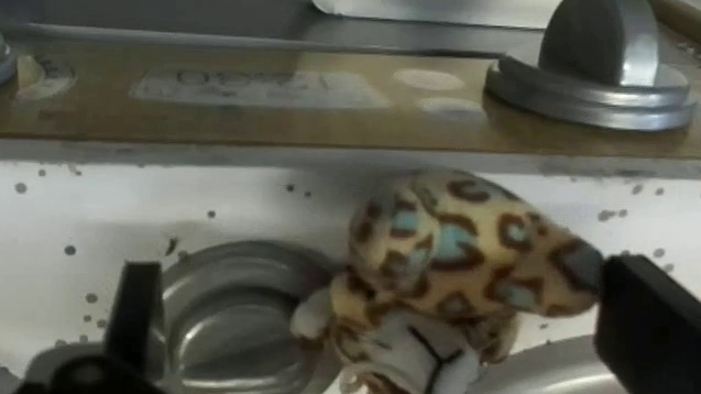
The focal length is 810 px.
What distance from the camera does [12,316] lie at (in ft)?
0.615

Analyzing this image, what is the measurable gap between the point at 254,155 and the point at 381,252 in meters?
0.039

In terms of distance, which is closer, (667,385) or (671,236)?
(667,385)

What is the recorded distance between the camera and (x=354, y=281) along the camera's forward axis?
6.82 inches

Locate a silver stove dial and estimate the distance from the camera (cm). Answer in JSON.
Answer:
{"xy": [242, 345], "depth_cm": 19.2}

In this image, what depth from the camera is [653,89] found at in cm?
21.4

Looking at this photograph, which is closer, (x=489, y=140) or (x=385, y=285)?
(x=385, y=285)

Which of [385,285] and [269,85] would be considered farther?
[269,85]

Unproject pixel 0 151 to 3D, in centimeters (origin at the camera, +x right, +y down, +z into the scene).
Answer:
(-7.8, -1.0, 17.2)

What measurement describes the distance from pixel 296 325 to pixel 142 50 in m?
0.107

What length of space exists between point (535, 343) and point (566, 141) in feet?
0.165

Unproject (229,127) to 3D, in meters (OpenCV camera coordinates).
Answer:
(-0.029, -0.017, 0.193)

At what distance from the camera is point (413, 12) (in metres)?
0.294

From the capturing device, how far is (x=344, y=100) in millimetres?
218

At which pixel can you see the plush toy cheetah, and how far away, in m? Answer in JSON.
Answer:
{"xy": [462, 251], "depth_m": 0.164}

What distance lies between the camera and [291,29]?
27.6cm

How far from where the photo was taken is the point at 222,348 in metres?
0.191

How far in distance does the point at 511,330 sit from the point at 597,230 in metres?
0.034

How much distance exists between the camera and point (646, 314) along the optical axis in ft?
0.468
